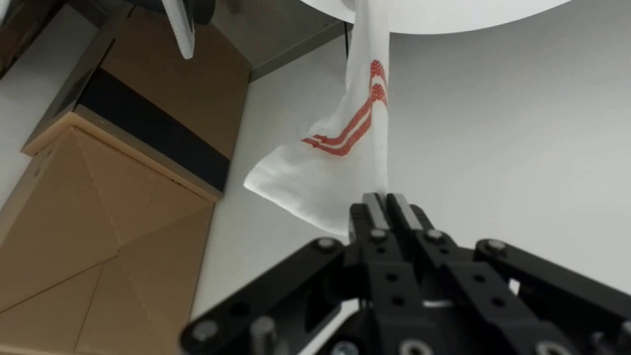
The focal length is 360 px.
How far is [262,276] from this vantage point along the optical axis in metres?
0.106

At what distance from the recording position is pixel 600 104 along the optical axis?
73.6 cm

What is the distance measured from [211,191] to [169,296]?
393 millimetres

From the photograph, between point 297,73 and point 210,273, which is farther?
point 297,73

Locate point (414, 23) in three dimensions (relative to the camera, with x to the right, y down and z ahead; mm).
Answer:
(199, -312, 728)

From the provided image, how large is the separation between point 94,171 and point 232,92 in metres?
0.736

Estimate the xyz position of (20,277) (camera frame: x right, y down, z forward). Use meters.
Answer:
(-0.705, 0.239, 0.867)

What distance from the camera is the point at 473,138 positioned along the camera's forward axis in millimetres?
879

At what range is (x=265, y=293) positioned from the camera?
0.098 meters

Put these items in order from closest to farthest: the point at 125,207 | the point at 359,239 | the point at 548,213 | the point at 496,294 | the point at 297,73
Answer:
the point at 496,294 → the point at 359,239 → the point at 548,213 → the point at 125,207 → the point at 297,73

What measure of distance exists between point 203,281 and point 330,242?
123.5 centimetres

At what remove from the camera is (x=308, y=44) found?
5.584ft

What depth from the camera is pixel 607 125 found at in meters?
0.708

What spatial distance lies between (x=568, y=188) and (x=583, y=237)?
0.103 metres

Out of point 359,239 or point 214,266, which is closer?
point 359,239

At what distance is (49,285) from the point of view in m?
0.905

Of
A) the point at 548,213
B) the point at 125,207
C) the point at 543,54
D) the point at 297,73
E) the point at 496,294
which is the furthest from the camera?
the point at 297,73

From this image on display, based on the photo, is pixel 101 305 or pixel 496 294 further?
pixel 101 305

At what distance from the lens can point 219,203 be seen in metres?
1.430

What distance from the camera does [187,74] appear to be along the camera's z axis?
4.746 feet

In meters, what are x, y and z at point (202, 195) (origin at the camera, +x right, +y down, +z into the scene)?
(-0.421, 0.063, 1.349)

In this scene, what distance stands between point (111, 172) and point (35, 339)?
0.476 meters

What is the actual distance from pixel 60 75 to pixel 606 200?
71.87 inches
